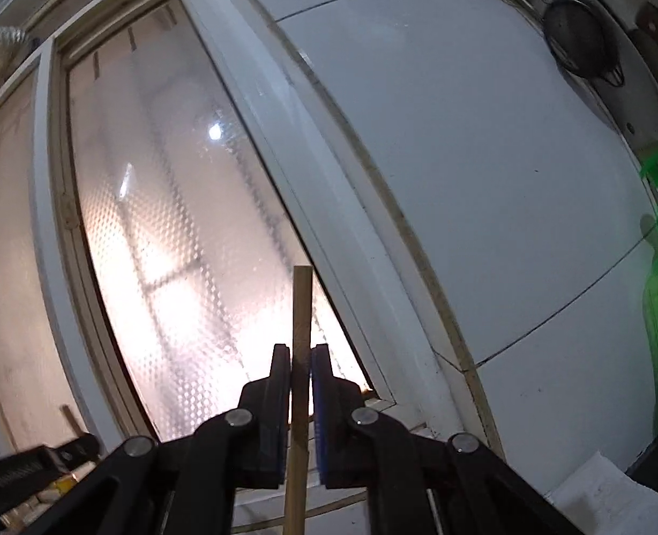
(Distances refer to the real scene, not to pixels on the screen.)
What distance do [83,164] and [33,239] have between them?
175mm

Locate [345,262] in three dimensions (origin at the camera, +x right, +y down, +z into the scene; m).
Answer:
(0.019, -0.005, 0.369)

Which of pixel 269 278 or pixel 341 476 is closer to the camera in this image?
pixel 341 476

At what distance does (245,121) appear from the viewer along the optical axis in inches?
16.24

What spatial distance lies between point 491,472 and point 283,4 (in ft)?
1.195

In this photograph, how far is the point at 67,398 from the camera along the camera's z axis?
348 millimetres

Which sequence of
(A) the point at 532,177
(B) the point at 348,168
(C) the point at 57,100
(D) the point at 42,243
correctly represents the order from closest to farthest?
(A) the point at 532,177 → (B) the point at 348,168 → (D) the point at 42,243 → (C) the point at 57,100

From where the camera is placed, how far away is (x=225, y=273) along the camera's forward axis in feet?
1.340

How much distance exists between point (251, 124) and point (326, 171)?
164mm

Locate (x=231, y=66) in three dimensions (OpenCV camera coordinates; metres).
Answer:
(-0.140, -0.304, 0.411)

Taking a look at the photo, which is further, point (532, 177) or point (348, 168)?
point (348, 168)

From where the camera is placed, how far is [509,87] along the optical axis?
8.54 inches

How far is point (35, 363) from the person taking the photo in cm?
35.7

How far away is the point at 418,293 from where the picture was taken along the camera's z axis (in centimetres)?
24.7

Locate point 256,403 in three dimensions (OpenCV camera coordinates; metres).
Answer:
(-0.021, 0.040, 0.089)

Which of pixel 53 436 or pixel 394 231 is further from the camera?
pixel 53 436

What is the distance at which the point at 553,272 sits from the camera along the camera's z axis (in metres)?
0.200

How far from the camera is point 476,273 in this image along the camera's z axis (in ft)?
0.671

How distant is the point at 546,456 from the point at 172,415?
0.449 meters

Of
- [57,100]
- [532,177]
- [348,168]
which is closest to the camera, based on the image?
[532,177]

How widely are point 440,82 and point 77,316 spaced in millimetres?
468

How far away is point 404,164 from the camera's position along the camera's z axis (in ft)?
0.706

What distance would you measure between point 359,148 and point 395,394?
271 millimetres
